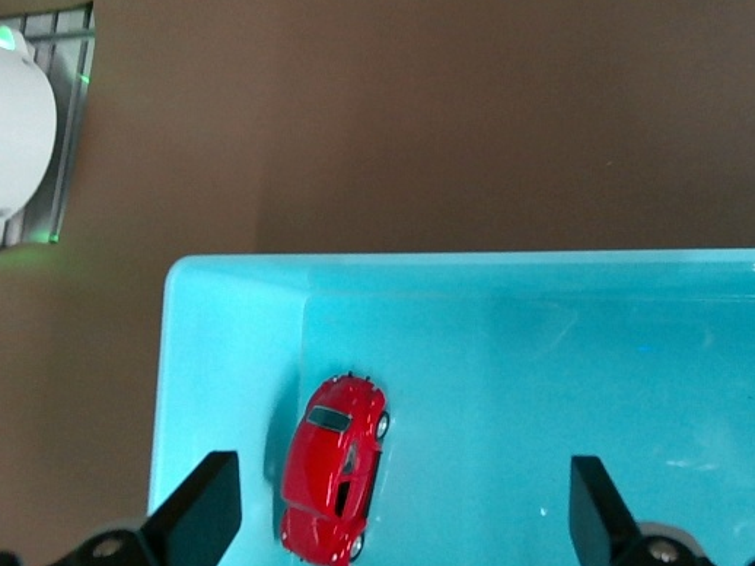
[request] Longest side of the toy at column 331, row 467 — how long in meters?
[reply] It's about 0.103 meters long.
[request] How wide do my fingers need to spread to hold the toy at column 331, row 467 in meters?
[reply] roughly 0.051 meters
